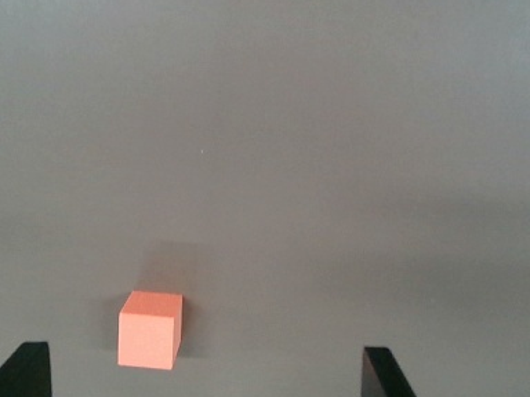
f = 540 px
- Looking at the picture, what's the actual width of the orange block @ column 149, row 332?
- Roughly 6.6 cm.
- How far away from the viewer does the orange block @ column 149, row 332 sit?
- 57.8 cm, roughly.
